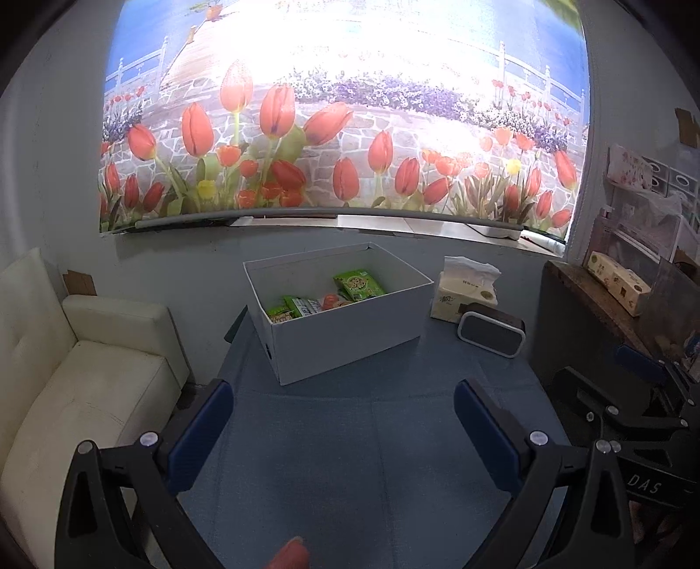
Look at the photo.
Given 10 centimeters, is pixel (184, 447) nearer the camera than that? Yes
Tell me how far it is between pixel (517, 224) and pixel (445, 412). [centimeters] Just about 60.9 centimeters.
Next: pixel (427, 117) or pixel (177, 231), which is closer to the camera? Pretty sure it's pixel (427, 117).
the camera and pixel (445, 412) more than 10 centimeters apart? Yes
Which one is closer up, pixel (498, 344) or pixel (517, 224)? I'd say pixel (498, 344).
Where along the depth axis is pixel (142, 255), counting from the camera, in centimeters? That's 66.1 centimeters.
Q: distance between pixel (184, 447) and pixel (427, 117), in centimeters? It's about 66.9 centimeters.
